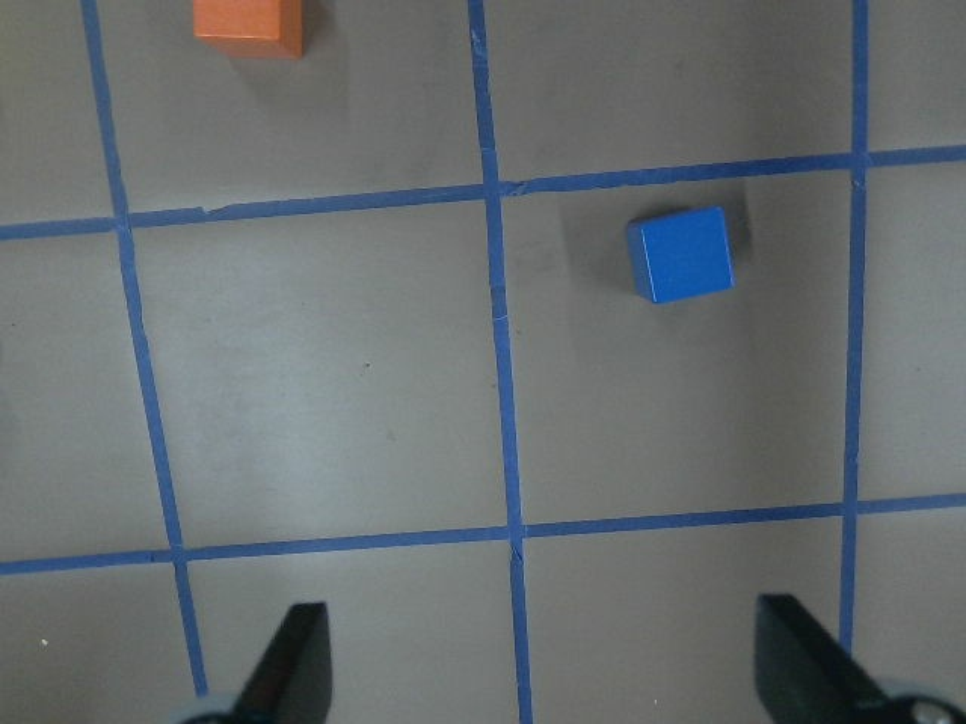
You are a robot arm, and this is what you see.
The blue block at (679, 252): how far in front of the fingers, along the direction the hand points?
266 millimeters
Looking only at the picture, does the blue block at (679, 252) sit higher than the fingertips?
yes
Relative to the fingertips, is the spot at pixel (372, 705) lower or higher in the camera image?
lower
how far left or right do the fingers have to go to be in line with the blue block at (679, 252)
right by 102 millimeters
